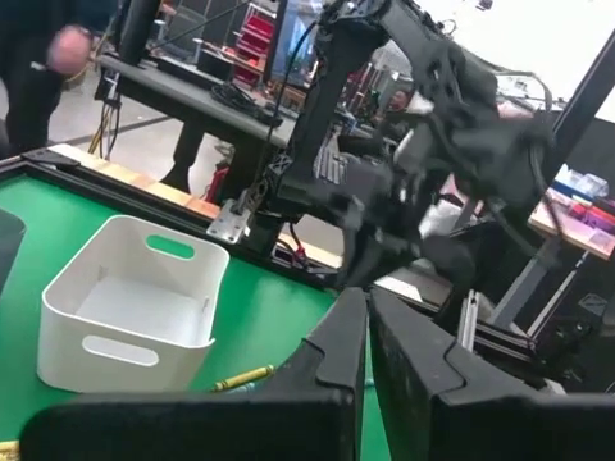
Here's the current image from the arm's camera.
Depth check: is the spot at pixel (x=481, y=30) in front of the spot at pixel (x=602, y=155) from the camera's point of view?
Nope.
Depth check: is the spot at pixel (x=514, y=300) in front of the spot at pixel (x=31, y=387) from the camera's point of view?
Nope.
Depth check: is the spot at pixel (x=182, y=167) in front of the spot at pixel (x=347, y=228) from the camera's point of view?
Nope.
